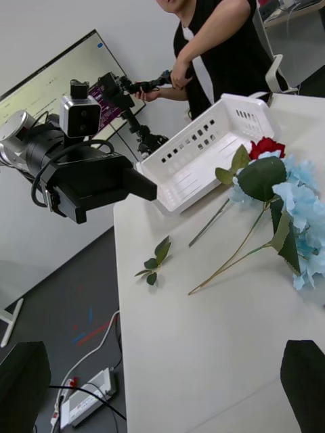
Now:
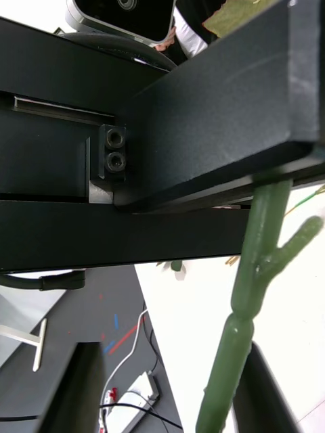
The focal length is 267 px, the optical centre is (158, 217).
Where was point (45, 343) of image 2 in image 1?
[17, 322]
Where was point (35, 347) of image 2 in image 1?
[7, 324]
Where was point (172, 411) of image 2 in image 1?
[125, 408]
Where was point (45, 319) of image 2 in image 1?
[21, 299]
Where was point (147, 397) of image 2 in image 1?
[105, 391]
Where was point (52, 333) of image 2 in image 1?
[26, 314]
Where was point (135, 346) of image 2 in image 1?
[103, 341]
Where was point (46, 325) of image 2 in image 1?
[21, 305]
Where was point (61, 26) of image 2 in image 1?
[96, 27]
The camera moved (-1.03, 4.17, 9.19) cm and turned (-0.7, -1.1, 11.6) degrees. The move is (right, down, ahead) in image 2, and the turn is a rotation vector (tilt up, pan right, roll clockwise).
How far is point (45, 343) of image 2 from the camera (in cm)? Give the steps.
Match in image 1: (17, 322)
Lens distortion: small
With the camera's turn undone = (17, 322) rotated by (0.7, 1.1, -11.6) degrees = (47, 343)
Parallax in x = 47 − 45 = 2 px, too small to triangulate
Estimated depth ≈ 270.4 cm
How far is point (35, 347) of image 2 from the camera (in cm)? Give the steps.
Match in image 1: (7, 324)
Lens distortion: small
With the camera's turn undone = (7, 324) rotated by (0.7, 1.1, -11.6) degrees = (38, 346)
Parallax in x = 38 − 35 = 3 px, too small to triangulate
Estimated depth ≈ 282.9 cm
